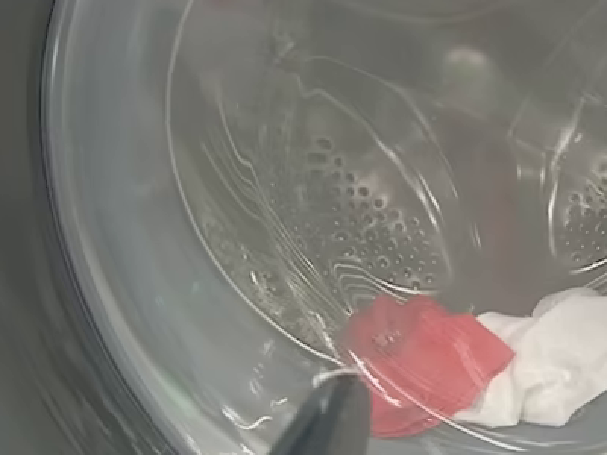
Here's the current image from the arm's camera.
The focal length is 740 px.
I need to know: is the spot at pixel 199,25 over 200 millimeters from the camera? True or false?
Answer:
true
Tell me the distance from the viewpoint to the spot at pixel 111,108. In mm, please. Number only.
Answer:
365
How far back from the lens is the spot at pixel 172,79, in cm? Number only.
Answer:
36.7
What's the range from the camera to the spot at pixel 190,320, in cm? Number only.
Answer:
39.5
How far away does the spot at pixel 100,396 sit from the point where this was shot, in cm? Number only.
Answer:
37.5
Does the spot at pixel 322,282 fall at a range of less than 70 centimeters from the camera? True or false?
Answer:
true
